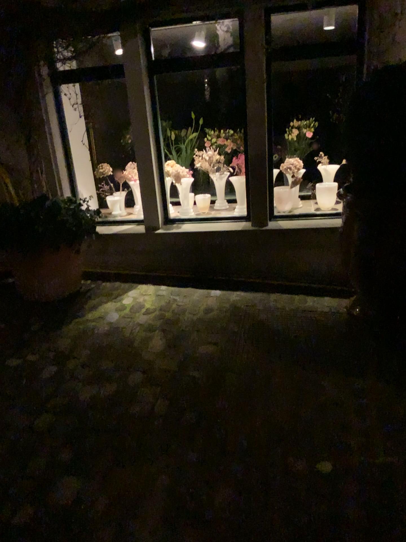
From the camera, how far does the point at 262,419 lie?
195cm

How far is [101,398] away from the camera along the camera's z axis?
211 cm

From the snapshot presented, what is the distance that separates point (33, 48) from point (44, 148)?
0.69 metres

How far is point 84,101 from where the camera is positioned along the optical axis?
3.03 m

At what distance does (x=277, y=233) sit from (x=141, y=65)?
4.88ft

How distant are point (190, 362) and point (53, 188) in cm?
184

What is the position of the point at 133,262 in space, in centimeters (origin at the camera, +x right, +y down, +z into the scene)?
(-53, -2, 348)

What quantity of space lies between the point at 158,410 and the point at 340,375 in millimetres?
928

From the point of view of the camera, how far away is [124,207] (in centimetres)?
385

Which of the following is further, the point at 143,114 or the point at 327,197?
the point at 327,197

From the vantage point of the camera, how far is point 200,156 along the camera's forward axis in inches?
153

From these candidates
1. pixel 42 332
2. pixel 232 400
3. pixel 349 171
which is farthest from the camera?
pixel 42 332

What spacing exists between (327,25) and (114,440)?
2793 mm

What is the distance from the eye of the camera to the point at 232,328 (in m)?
2.73

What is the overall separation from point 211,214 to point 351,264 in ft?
3.97

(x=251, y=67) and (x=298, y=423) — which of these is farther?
(x=251, y=67)

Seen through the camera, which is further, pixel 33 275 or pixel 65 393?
pixel 33 275

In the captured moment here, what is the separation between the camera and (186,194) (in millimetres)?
3588

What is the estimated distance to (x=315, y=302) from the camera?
3.04 meters

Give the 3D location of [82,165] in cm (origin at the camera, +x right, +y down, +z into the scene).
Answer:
(-104, -86, 389)

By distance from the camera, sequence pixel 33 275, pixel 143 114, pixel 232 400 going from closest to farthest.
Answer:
1. pixel 232 400
2. pixel 33 275
3. pixel 143 114

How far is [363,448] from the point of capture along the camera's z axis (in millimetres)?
1783

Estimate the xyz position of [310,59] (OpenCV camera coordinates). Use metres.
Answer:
(0.72, -1.37, 2.99)
